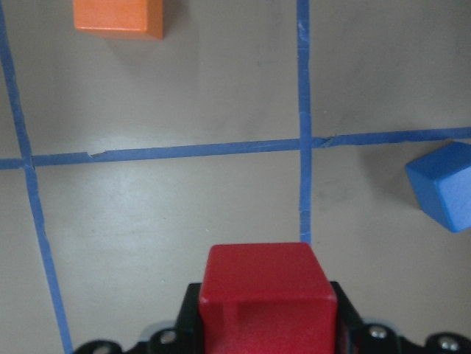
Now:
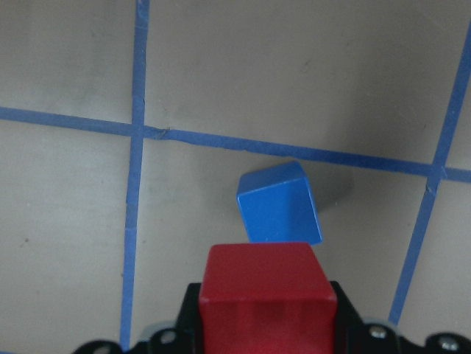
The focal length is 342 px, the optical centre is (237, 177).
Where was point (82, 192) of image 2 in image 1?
[258, 208]
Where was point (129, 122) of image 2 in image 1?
[298, 136]
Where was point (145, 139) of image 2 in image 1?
[313, 149]
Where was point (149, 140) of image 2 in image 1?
[317, 149]
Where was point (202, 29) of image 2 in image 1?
[359, 39]
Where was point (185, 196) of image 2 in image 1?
[354, 194]
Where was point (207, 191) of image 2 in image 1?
[374, 185]
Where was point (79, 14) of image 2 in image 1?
[245, 48]
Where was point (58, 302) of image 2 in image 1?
hidden
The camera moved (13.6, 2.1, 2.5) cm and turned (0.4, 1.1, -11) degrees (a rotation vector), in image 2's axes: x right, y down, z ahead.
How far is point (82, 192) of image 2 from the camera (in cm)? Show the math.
In image 1: (258, 208)
Lens distortion: small
Corrected for the turn = (258, 208) rotated by (-0.4, -1.1, 11) degrees = (245, 213)
Shift in x = 245 - 82 = 163 px
Pixels from centre = 245 - 237 = 8 px
Depth = (focal length * move right - pixels from centre * move ahead) / shift = (342 * 13.6 - 8 * 2.5) / 163 = (4651.2 - 20) / 163 = 4631.2 / 163 = 28.4 cm
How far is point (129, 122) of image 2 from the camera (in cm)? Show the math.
In image 1: (298, 136)
Lens distortion: small
Corrected for the turn = (298, 136) rotated by (-0.4, -1.1, 11) degrees = (298, 150)
Shift in x = 298 - 129 = 169 px
Pixels from centre = 298 - 237 = 61 px
Depth = (focal length * move right - pixels from centre * move ahead) / shift = (342 * 13.6 - 61 * 2.5) / 169 = (4651.2 - 152.5) / 169 = 4498.7 / 169 = 26.6 cm
